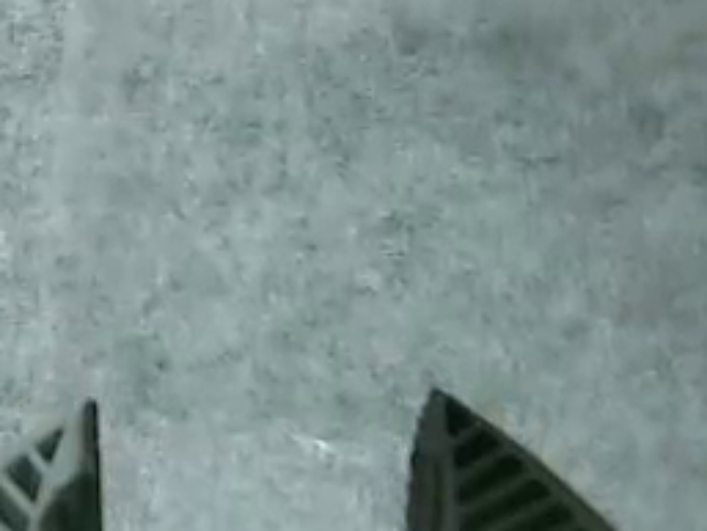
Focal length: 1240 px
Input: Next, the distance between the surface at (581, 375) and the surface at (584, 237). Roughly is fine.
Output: 1 inch
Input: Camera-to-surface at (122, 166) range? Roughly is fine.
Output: Approximately 10 inches.
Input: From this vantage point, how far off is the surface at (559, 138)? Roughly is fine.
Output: 10 inches.
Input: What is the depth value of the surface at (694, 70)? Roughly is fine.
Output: It's 10 inches away.
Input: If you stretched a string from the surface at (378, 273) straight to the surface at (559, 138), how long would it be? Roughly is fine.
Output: Straight line: 2 inches.
